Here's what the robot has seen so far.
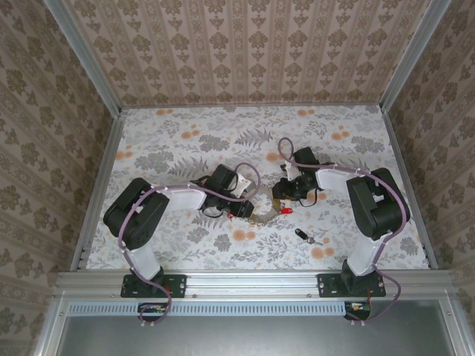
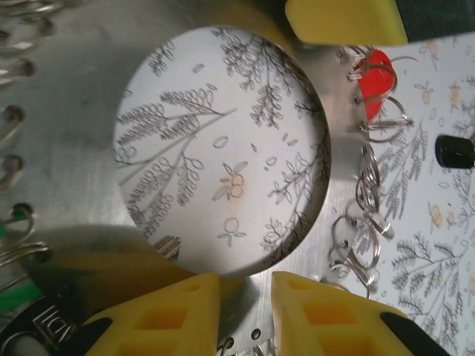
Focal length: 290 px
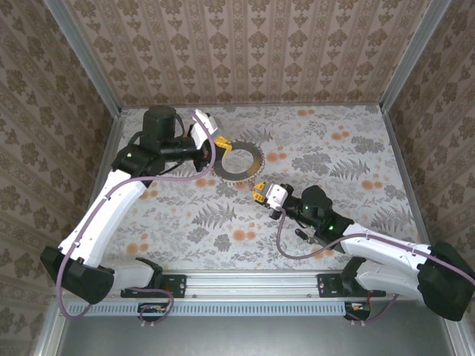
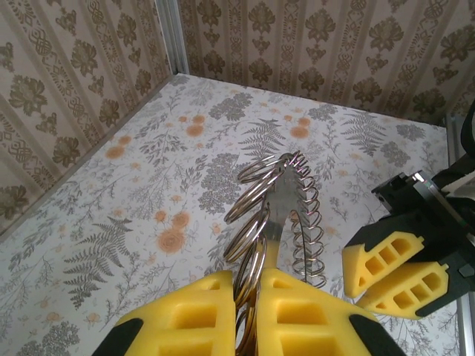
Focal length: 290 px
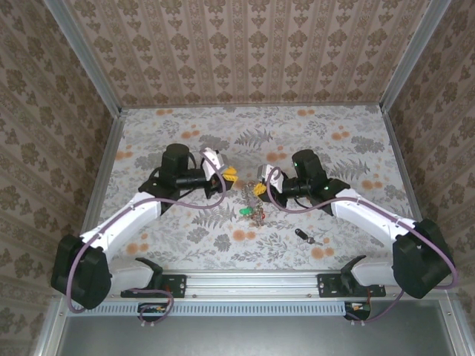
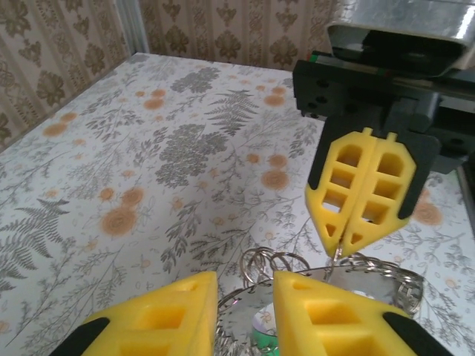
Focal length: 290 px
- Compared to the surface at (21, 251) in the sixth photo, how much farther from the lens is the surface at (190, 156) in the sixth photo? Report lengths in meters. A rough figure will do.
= 0.11
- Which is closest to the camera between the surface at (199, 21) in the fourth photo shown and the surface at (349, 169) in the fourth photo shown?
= surface at (349, 169) in the fourth photo shown
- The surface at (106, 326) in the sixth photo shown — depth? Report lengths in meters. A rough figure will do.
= 0.06
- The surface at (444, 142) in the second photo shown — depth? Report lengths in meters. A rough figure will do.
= 0.19
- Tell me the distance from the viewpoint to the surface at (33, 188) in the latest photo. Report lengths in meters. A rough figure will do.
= 0.42
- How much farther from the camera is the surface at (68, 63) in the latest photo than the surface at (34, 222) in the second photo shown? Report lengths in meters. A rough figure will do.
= 0.53
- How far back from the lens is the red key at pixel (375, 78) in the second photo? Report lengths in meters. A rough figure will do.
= 0.15
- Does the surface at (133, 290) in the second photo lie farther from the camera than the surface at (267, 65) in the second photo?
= No.
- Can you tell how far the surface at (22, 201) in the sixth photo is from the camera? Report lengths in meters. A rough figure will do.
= 0.40
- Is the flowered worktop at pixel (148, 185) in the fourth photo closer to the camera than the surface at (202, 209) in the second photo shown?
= No.
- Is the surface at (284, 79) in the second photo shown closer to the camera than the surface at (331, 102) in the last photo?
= Yes.
